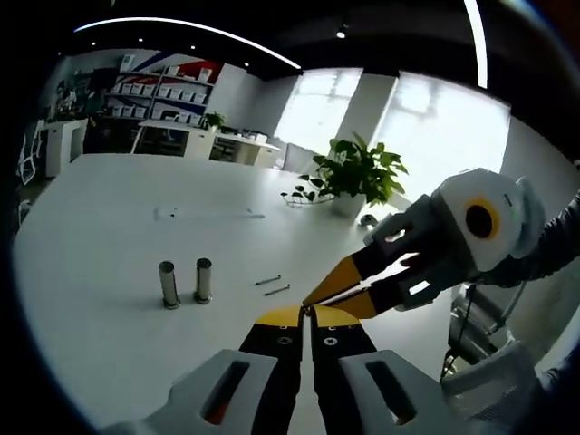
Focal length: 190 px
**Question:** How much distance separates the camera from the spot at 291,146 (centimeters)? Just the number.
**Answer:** 160.7

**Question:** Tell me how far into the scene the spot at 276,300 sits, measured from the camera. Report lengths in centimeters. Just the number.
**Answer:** 28.1

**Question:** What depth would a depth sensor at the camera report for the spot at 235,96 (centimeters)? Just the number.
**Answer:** 411.6

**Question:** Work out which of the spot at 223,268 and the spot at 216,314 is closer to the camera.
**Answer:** spot at 216,314

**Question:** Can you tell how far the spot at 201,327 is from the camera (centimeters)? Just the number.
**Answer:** 18.6

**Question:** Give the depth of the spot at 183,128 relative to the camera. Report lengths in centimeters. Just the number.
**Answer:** 227.3

